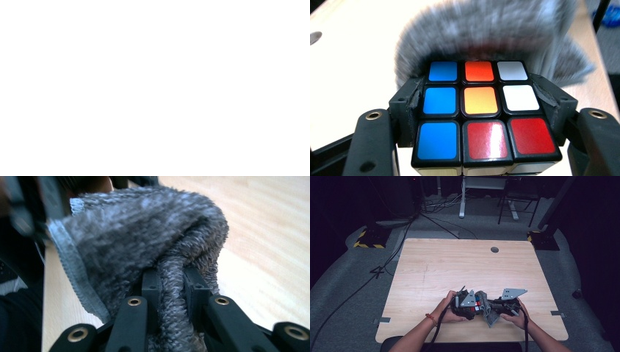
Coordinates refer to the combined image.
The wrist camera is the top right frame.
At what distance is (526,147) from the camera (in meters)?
0.060

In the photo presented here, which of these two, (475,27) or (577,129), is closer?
(577,129)

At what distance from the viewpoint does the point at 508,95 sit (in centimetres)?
7.7

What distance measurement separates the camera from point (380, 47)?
0.908ft

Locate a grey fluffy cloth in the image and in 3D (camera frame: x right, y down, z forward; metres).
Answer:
[485,33], at (0.013, -0.034, 0.098)

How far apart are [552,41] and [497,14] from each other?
42 millimetres

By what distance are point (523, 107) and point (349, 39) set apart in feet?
1.180

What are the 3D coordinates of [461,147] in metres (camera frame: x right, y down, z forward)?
(-0.001, 0.023, 0.061)

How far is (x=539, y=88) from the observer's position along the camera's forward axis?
0.262 ft

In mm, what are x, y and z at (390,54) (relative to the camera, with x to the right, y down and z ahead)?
(-124, -55, 262)

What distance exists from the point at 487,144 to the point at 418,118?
33 millimetres

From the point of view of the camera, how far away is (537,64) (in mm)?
99

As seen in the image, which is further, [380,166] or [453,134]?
[453,134]

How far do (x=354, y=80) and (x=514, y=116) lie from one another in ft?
0.851

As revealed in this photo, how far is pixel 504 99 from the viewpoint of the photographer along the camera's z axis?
0.247ft

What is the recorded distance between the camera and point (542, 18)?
3.62 inches

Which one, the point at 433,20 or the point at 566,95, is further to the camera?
the point at 433,20

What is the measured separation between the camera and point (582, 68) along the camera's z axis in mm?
128
